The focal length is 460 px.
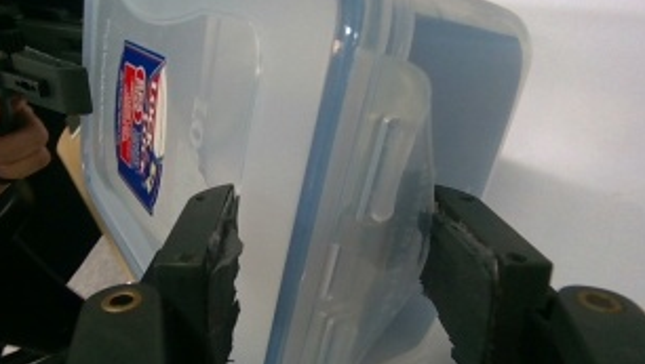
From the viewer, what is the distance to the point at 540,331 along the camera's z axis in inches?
2.76

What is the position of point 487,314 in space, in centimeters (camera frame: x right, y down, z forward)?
(2.6, 2.1, 7.4)

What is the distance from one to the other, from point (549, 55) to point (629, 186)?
6.1 cm

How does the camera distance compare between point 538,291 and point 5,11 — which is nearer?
point 538,291

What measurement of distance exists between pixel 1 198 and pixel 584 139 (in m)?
0.41

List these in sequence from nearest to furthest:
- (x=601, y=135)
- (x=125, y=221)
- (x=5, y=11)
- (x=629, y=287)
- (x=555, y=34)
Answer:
(x=629, y=287) < (x=601, y=135) < (x=555, y=34) < (x=125, y=221) < (x=5, y=11)

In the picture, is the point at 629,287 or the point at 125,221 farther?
the point at 125,221

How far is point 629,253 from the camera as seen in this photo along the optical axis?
13.8 cm

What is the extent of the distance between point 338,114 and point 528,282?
3.9 centimetres

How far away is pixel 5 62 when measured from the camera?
208 mm

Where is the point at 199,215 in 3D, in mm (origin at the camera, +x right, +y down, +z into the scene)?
(-23, 6, 83)

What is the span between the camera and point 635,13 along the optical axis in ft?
0.56

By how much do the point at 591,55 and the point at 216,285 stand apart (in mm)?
163

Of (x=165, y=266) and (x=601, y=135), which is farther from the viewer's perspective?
(x=601, y=135)

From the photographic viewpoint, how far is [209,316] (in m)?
0.07

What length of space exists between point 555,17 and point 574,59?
0.076 ft

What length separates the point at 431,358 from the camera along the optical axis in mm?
157

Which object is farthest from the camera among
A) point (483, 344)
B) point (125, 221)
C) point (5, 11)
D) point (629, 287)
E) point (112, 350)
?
point (5, 11)

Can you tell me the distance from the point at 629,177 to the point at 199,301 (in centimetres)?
13.9

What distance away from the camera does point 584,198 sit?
152 millimetres

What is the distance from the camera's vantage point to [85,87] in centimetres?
20.6

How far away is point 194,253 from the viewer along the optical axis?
6.9 centimetres

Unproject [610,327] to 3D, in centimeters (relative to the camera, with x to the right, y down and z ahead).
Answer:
(3.8, 1.9, 6.3)
